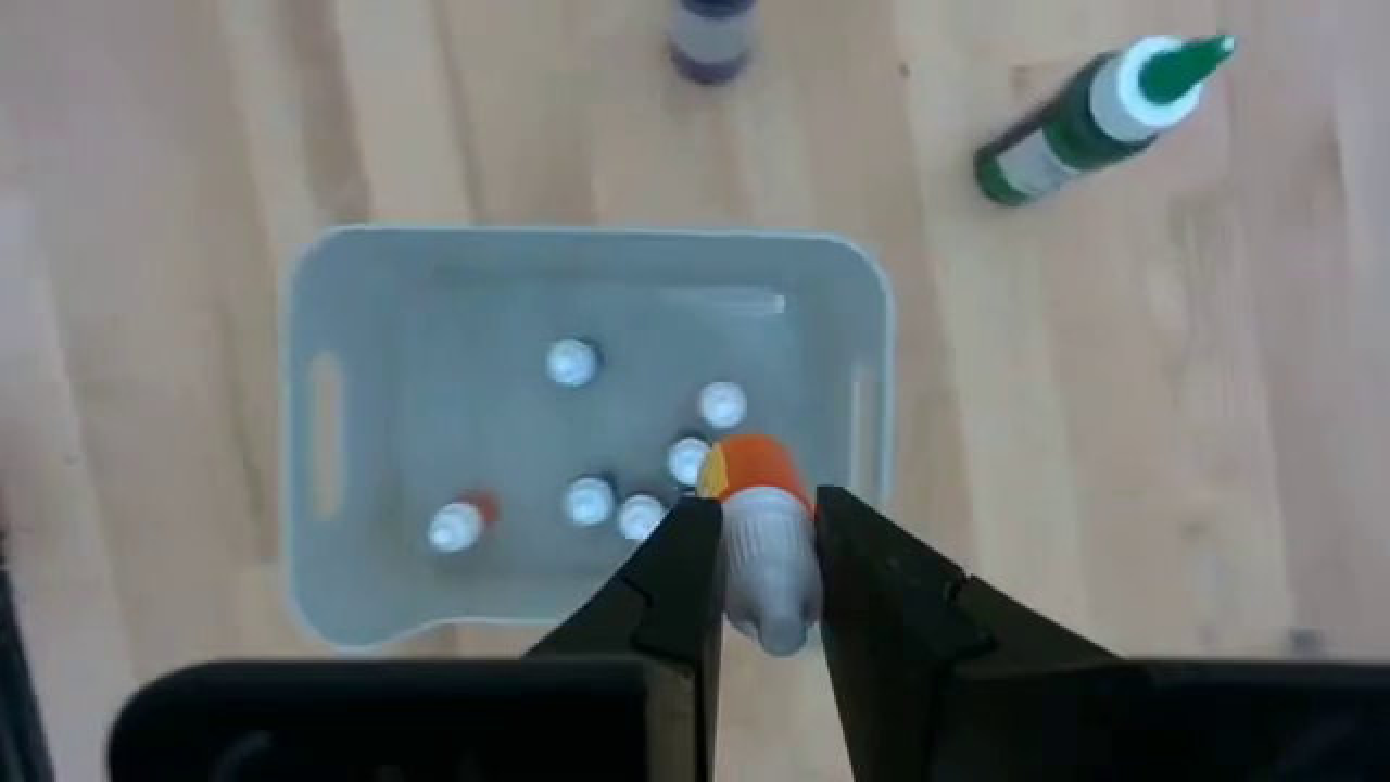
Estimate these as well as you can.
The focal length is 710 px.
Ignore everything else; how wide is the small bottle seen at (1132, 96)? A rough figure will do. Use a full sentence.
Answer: To grasp the small bottle seen at (1132, 96), the gripper must open about 0.03 meters.
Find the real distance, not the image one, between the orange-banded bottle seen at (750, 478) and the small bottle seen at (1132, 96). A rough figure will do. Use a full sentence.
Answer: In the real scene, the orange-banded bottle seen at (750, 478) and the small bottle seen at (1132, 96) are separated by 0.19 meters, point to point.
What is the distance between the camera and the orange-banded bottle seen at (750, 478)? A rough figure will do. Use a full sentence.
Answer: The z-distance from the camera to the orange-banded bottle seen at (750, 478) is 0.11 meters.
